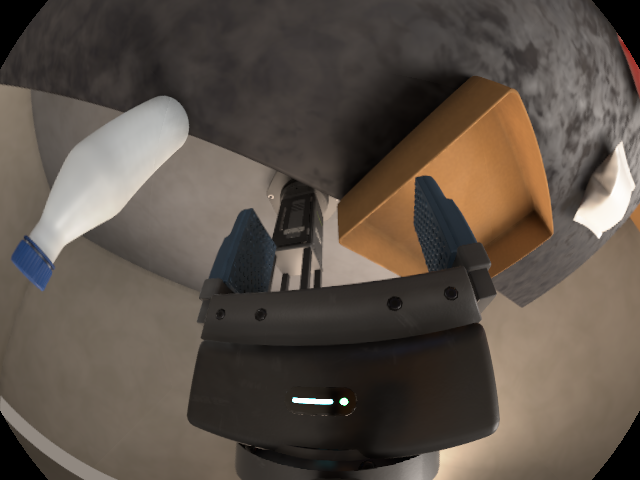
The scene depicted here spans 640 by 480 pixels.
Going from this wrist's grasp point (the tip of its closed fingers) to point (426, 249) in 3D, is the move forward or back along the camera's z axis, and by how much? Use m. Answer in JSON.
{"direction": "back", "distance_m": 0.023}

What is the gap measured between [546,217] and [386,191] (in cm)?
26.7

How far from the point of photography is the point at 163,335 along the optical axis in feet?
5.251

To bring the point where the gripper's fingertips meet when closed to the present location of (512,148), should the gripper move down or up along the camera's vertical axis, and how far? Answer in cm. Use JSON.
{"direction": "up", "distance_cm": 9.3}

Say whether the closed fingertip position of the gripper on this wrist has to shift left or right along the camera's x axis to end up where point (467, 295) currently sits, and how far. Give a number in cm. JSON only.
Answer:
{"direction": "right", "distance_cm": 3.4}

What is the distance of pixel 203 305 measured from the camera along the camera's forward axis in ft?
0.284

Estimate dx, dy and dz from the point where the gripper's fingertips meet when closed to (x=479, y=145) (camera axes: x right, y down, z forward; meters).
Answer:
(0.164, -0.088, 0.049)

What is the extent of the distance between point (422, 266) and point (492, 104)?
0.265 metres

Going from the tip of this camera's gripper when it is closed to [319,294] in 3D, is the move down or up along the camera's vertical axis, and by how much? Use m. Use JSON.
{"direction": "down", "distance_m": 0.032}

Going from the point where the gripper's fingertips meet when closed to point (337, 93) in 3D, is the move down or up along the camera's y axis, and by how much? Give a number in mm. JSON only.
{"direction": "up", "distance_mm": 114}

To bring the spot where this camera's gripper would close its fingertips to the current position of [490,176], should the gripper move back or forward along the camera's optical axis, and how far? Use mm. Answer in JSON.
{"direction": "forward", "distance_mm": 75}

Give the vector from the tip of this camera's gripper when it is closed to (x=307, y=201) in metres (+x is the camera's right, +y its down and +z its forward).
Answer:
(-0.063, -0.150, 0.793)

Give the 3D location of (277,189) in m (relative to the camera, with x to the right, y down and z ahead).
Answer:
(-0.214, -0.254, 1.068)

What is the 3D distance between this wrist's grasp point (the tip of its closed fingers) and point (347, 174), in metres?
0.113

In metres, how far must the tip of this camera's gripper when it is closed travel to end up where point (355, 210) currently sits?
0.085

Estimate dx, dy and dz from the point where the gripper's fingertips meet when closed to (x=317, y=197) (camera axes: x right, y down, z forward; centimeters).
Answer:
(-2.2, -18.7, 89.2)

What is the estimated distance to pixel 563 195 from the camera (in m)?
0.203

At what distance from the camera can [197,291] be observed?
207.2 cm

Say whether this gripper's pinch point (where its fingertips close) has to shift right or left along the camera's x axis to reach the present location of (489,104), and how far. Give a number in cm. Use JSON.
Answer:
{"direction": "right", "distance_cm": 11.5}

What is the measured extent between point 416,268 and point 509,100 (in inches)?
9.99
